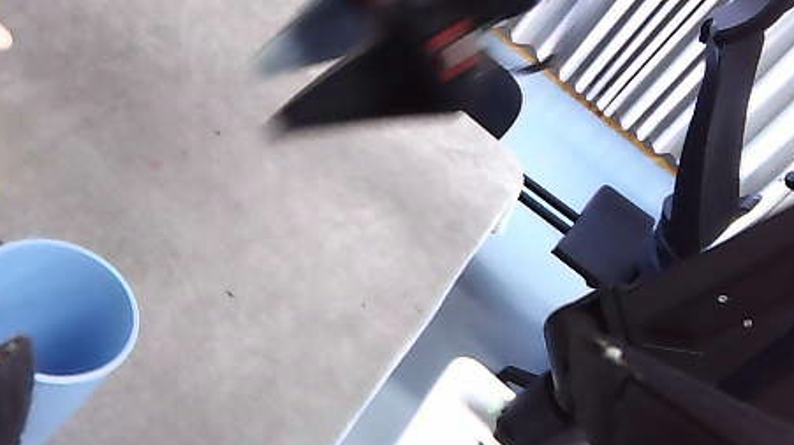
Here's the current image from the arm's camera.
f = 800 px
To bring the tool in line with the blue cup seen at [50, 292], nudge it left.
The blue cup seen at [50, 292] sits forty-three centimetres from the camera.
